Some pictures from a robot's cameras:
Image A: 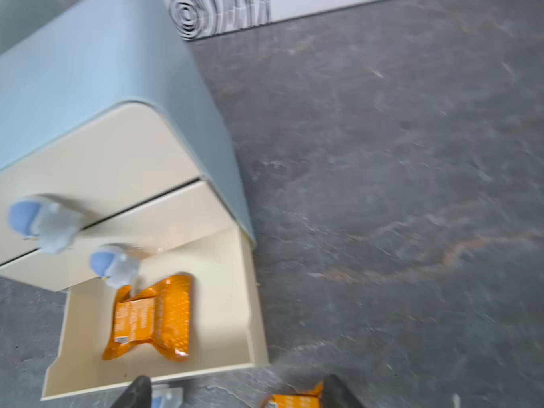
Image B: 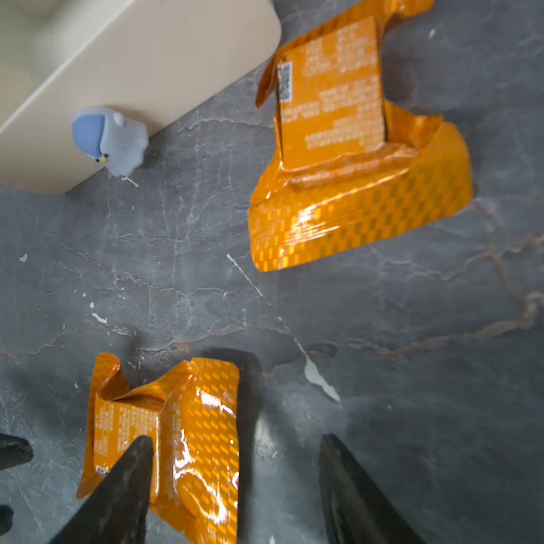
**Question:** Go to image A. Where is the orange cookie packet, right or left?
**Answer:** left

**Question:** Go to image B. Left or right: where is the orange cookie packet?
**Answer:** right

